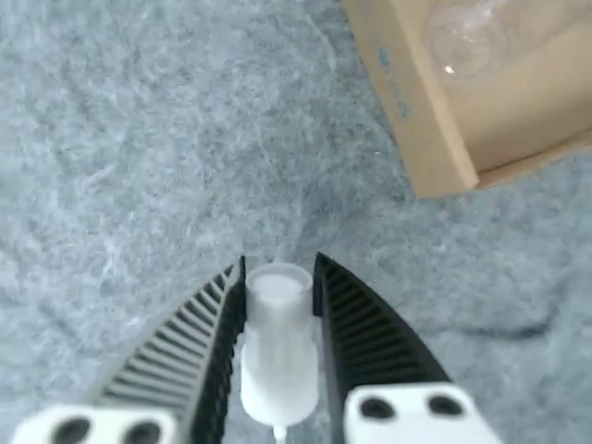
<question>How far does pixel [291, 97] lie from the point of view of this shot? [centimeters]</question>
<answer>It's about 20.0 cm away.</answer>
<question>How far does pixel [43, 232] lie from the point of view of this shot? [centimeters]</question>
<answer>It's about 19.2 cm away.</answer>
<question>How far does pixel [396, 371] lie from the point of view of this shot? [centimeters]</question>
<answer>It's about 8.6 cm away.</answer>
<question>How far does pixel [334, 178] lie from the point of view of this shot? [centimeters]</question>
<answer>It's about 19.7 cm away.</answer>
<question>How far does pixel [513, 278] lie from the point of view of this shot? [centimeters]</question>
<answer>It's about 19.7 cm away.</answer>
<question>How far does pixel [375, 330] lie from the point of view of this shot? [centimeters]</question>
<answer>It's about 10.0 cm away.</answer>
